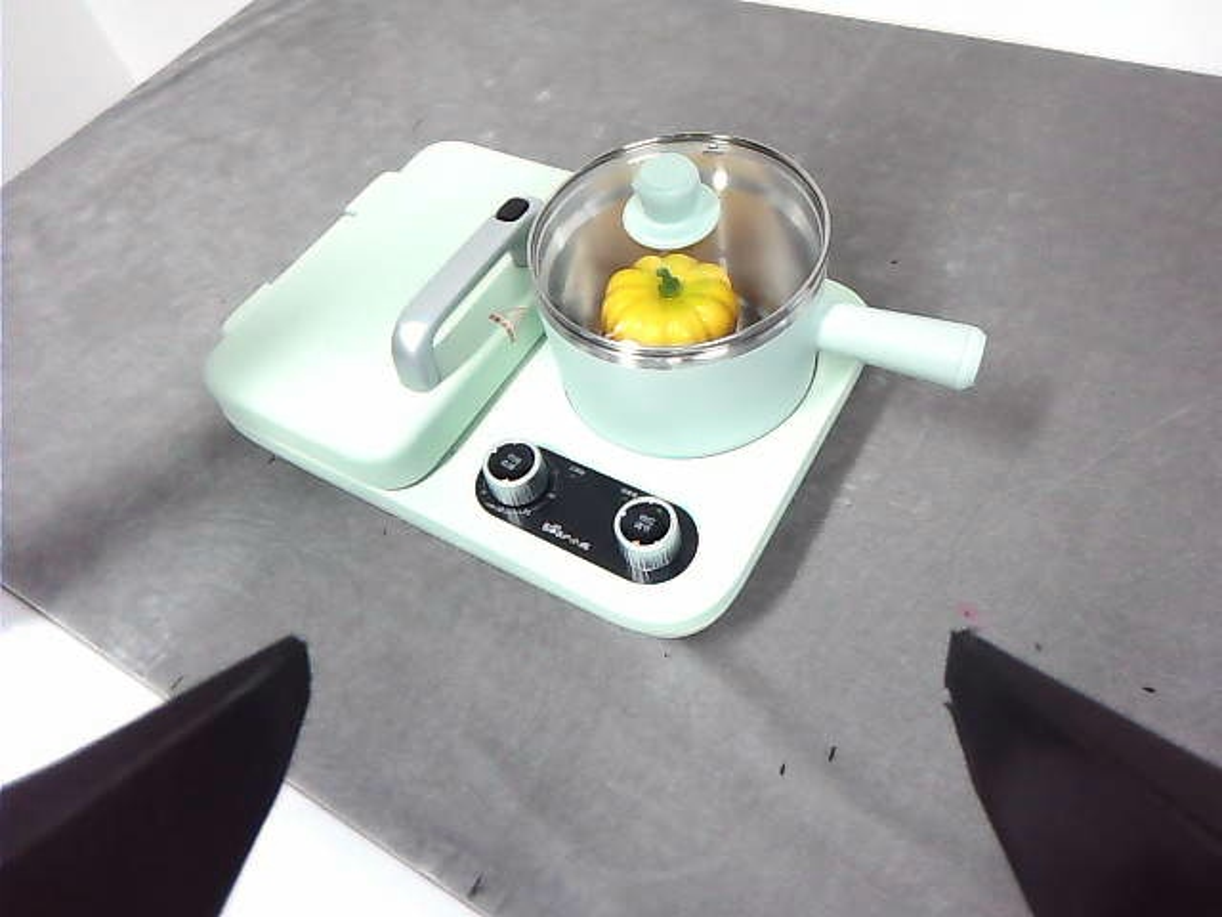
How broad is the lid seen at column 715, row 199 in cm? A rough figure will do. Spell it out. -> Sixteen centimetres
